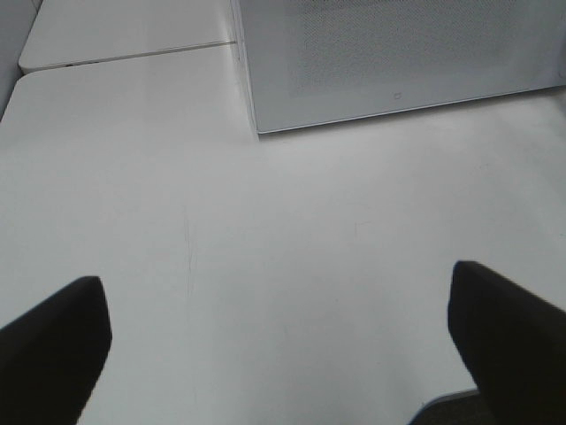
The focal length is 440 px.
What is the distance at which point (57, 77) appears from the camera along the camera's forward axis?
676 mm

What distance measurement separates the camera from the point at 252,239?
440 mm

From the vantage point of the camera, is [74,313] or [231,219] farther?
[231,219]

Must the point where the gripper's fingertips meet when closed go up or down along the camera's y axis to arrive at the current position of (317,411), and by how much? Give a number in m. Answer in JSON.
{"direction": "down", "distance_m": 0.131}

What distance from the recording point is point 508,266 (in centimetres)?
39.5

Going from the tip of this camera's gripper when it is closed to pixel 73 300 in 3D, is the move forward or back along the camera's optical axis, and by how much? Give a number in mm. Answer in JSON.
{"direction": "back", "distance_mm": 18}

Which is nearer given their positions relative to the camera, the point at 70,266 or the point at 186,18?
the point at 70,266

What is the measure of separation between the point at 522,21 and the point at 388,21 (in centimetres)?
14.6

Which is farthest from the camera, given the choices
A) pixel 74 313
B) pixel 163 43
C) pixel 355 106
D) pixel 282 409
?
pixel 163 43

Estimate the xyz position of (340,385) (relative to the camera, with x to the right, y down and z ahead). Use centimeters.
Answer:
(4.6, 14.9, 34.0)

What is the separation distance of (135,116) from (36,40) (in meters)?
0.317

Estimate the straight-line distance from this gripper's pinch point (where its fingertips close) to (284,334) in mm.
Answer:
265

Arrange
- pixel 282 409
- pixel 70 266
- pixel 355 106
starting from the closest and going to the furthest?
pixel 282 409 < pixel 70 266 < pixel 355 106

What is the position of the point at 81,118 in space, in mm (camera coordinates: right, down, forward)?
(-272, -102, 602)

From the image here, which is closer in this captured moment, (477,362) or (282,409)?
(477,362)

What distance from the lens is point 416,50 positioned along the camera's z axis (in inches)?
18.50

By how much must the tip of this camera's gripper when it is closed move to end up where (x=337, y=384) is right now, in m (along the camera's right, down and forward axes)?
(0.044, 0.117, 0.220)

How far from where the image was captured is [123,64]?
685 mm

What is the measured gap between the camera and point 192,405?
340 millimetres

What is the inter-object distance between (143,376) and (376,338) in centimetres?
19.3

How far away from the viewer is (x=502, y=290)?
0.325ft

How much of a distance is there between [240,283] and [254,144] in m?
0.192

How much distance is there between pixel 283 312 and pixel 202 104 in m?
0.328

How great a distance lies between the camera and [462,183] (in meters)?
0.462

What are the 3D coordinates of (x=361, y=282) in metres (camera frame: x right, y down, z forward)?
(0.073, 0.081, 0.398)

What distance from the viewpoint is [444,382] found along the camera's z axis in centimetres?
33.6

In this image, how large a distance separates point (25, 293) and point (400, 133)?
43.4cm
